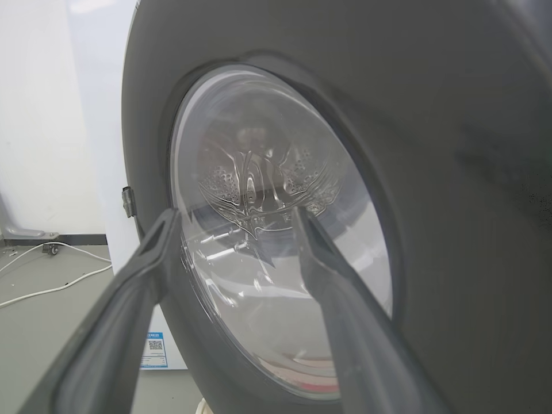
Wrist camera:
<question>how far away is the spot at (1,150) from the camera in this shot</question>
<answer>35.1 in.</answer>
<question>how far away is the spot at (50,196) from the camera in this shot</question>
<answer>38.9 in.</answer>
<question>how far away is the spot at (48,207) from the camera in this shot</question>
<answer>39.5 in.</answer>
<question>how far away is the spot at (7,288) from the camera in this shot</question>
<answer>32.7 in.</answer>
<question>how far away is the spot at (85,33) from the camera in this shot</question>
<answer>13.3 in.</answer>
<question>how far away is the spot at (12,167) from the camera in this shot</question>
<answer>36.2 in.</answer>
<question>Length of the straight line joining the spot at (7,288) and the spot at (12,167)?</question>
<answer>17.5 in.</answer>
